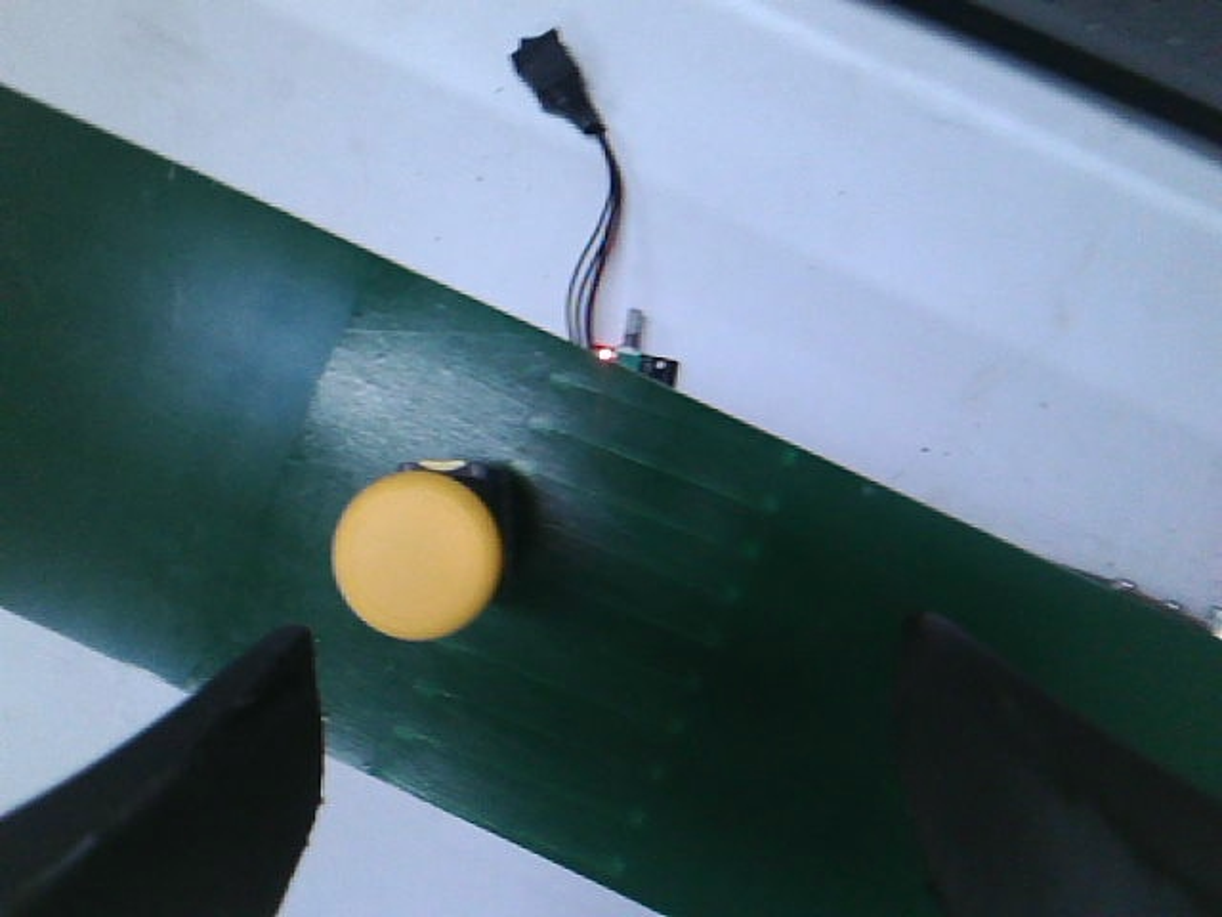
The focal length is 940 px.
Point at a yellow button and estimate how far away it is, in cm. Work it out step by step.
Position in the image: (417, 553)
Endpoints: (358, 614), (477, 495)
Size in pixels = sqrt((477 - 358)^2 + (614 - 495)^2) = 168 px
Actual size ≈ 3.4 cm
Depth = focal length * actual size / size in pixels = 940 * 3.4 / 168 = 19.0 cm
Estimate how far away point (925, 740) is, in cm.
10.6
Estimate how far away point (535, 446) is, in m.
0.286
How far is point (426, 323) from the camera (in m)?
0.287
